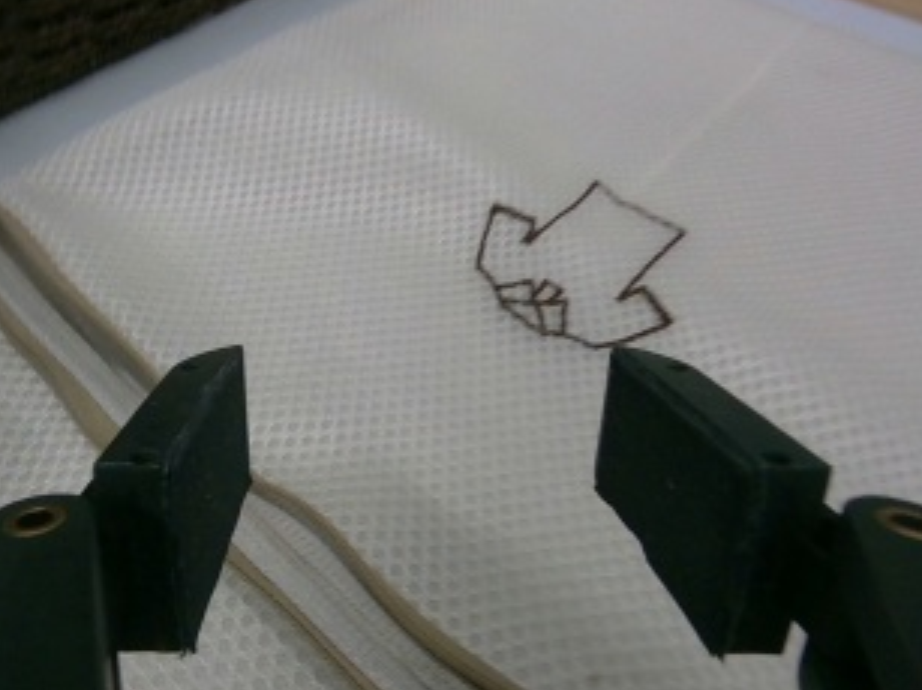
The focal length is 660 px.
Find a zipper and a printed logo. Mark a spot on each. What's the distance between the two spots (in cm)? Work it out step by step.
Zipper: at (289, 502), depth ≈ 14.5 cm
Printed logo: at (578, 268), depth ≈ 18.9 cm
Difference in the image plane ≈ 9.7 cm
Depth difference = 18.9 − 14.5 = 4.4 cm
Total distance = √(difference in the image plane² + depth difference²) = √(9.7² + 4.4²) = 10.7 cm
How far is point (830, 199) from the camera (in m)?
0.210
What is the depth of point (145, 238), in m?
0.194
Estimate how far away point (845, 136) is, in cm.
23.0
